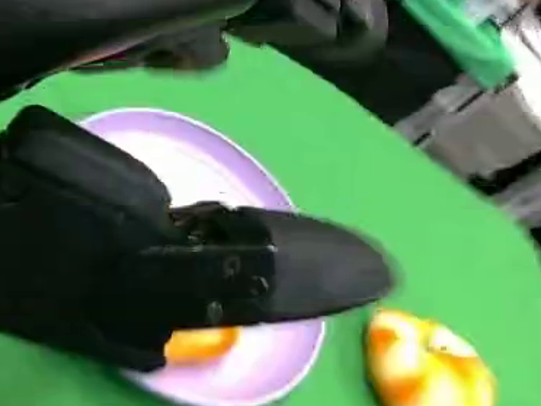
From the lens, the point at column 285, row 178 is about 48.7 centimeters away.
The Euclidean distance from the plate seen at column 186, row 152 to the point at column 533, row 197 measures 107.1 centimeters.
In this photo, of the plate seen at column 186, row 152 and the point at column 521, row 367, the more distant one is the point at column 521, row 367.
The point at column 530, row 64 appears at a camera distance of 135.2 centimeters.
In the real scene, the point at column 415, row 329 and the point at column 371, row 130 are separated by 30.3 centimeters, point to point.
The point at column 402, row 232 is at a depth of 56.5 centimeters.
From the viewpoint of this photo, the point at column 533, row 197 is 126.4 centimeters away.
